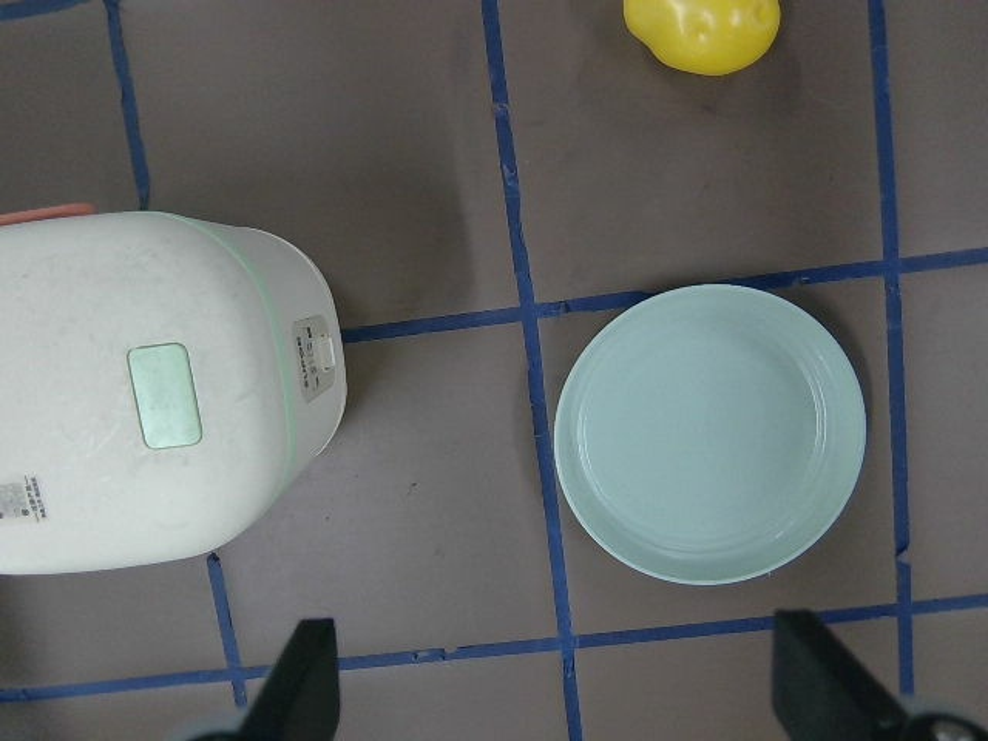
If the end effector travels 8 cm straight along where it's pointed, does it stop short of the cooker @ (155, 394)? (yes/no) Yes
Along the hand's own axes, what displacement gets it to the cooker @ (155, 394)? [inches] The hand-frame displacement from the fingertips to the cooker @ (155, 394) is 6.3 in to the left, 1.4 in up and 6.0 in forward.
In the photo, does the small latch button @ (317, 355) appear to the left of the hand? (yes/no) Yes
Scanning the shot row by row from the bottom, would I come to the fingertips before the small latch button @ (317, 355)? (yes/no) Yes.
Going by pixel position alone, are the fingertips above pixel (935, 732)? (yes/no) Yes.
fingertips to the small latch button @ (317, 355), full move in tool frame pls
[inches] Move 4.4 in to the left, 1.8 in up and 9.2 in forward.
